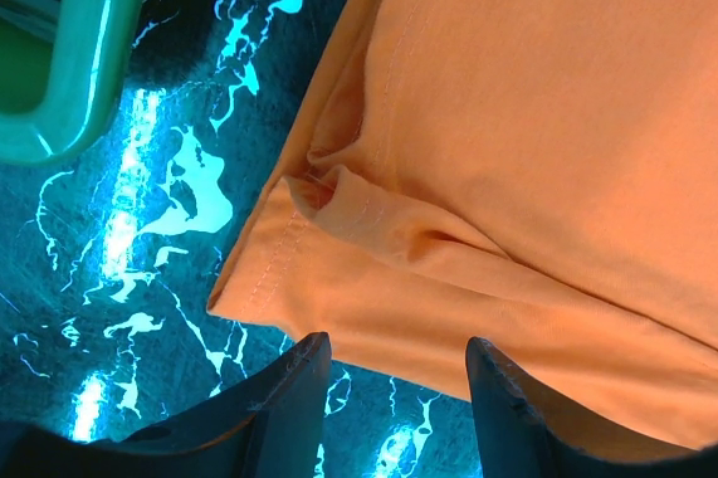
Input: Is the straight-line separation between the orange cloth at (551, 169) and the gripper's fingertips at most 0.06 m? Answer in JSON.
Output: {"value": false}
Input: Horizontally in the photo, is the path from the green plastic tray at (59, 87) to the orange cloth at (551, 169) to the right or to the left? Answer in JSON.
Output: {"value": "right"}
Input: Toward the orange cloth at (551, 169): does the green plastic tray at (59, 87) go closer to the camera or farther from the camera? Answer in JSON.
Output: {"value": "farther"}
